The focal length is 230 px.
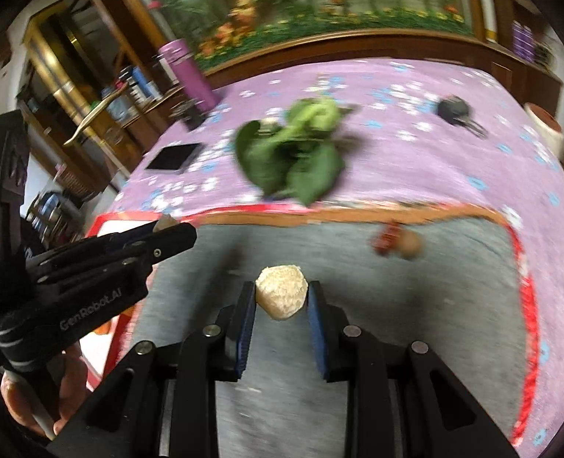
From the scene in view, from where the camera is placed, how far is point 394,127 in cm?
25.3

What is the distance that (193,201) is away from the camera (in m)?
0.303

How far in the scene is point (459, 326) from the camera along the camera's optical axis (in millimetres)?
115

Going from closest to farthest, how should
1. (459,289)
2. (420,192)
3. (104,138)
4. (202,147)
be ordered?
(459,289) < (420,192) < (202,147) < (104,138)

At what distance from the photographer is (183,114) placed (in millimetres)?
437

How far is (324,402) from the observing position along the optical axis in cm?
12.3

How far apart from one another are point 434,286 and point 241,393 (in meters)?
0.170

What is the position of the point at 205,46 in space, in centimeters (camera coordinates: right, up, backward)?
(-45.2, 109.9, -97.2)

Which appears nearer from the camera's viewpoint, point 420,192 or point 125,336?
point 420,192

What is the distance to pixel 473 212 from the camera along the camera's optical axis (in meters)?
0.140

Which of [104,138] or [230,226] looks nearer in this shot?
[230,226]

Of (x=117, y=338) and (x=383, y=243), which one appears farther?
(x=117, y=338)

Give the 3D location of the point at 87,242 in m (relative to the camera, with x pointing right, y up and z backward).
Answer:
(-0.143, -0.009, -0.122)

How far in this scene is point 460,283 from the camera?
5.11 inches

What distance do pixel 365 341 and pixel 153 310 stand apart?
0.232m

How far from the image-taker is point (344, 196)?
8.16 inches

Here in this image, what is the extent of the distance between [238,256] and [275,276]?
0.343 feet

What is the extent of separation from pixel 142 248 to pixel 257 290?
0.067 m

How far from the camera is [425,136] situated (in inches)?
8.91

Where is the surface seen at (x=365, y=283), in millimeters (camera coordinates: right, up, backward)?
(64, -41, -162)

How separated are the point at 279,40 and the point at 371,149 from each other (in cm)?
111.9

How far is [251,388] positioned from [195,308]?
0.095 metres

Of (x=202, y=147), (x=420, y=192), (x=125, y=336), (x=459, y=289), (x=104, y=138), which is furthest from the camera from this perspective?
(x=104, y=138)
